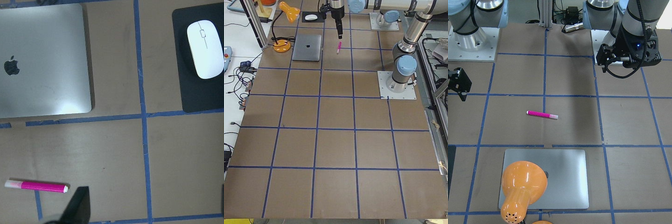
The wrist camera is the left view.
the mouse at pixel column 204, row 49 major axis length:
11.3 cm
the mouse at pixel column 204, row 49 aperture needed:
5.9 cm
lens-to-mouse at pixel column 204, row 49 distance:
41.2 cm
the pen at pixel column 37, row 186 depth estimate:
46.6 cm
